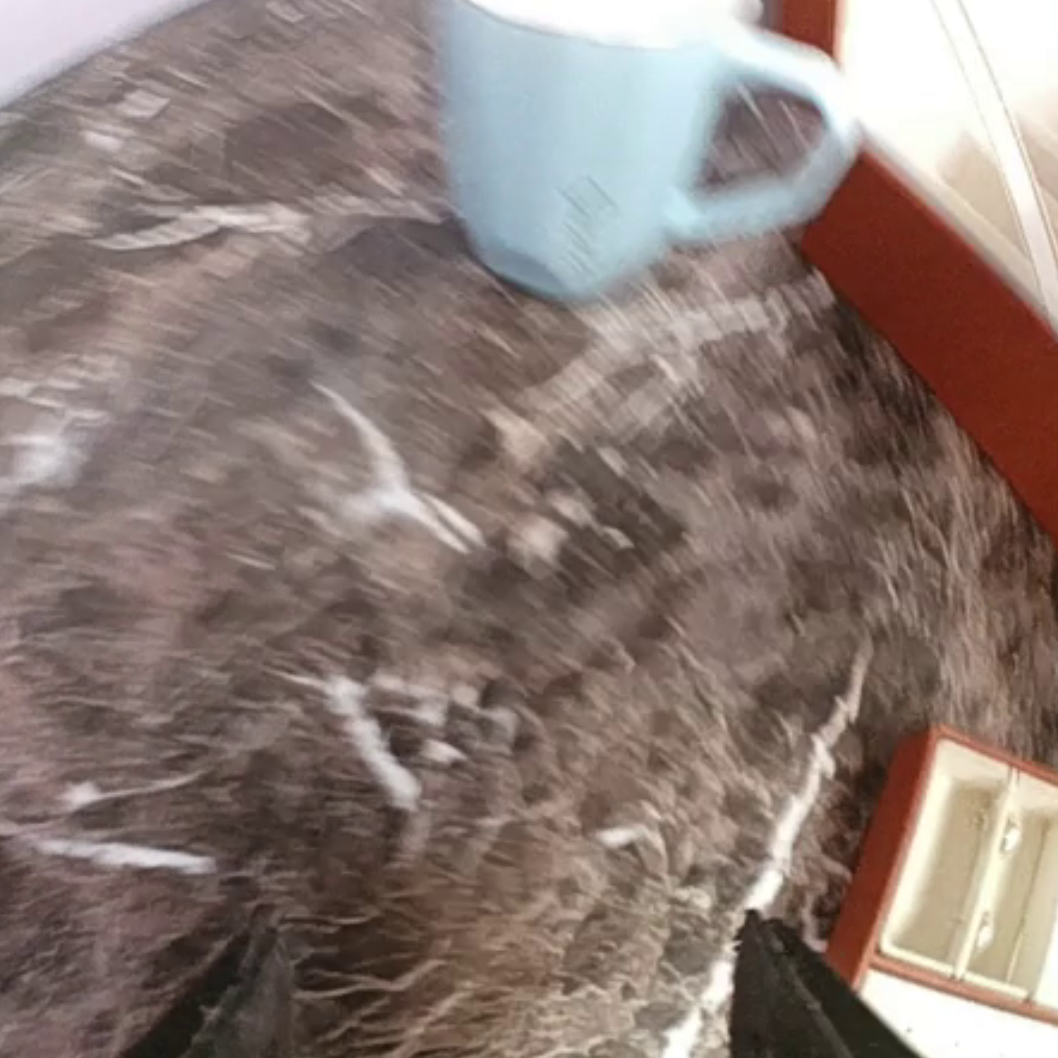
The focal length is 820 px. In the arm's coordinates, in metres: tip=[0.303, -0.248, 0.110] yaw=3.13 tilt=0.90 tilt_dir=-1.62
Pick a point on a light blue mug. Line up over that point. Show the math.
Light blue mug: pixel (592, 77)
Going straight down, the gripper lands at: (494, 951)
Offset right in the image ≈ 0.022 m
Offset up in the image ≈ 0.178 m
Image right, in the arm's axes = (cos(yaw), sin(yaw)) = (cos(3.13), sin(3.13)) = (-1.000, 0.012)
Image up, in the arm's axes = (-sin(yaw), cos(yaw)) = (-0.012, -1.000)
Move = offset right × image right + offset up × image up = 0.022 × (-1.000, 0.012) + 0.178 × (-0.012, -1.000) = (-0.024, -0.178) m
New position = tip + move = (0.303, -0.248) + (-0.024, -0.178) = (0.279, -0.426) m
Length of the move = √((-0.024)² + (-0.178)²) = 0.180 m
Lined up already (within 0.02 m)? 0.180 ≥ 0.02, so no
